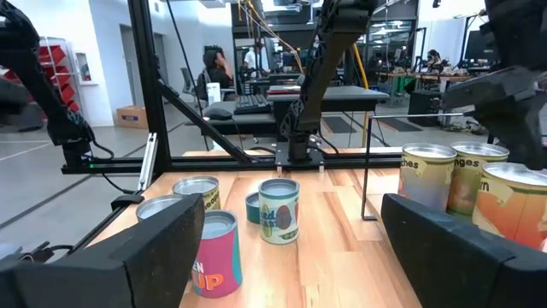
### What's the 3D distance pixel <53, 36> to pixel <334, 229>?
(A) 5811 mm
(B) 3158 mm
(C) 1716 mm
A

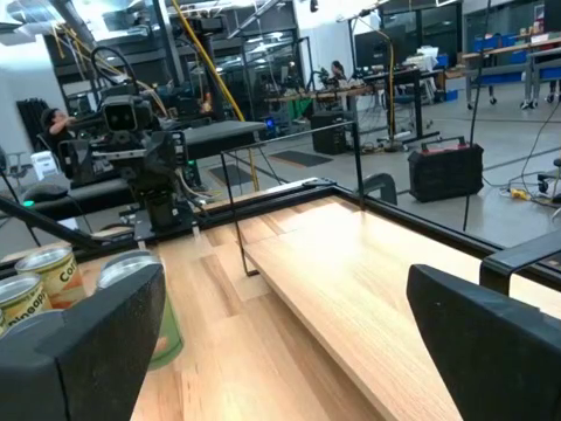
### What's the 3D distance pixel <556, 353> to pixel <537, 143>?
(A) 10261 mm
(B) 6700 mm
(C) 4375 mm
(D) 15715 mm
C

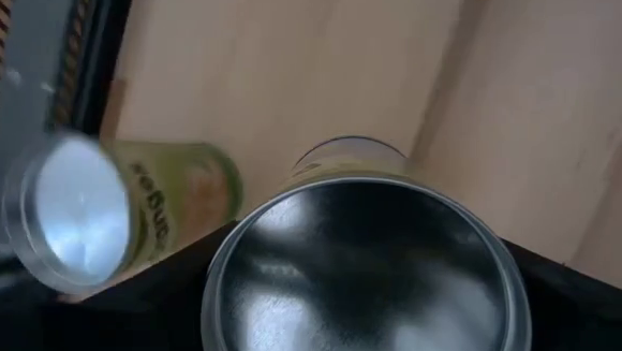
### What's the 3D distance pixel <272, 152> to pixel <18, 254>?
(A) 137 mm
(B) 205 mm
A

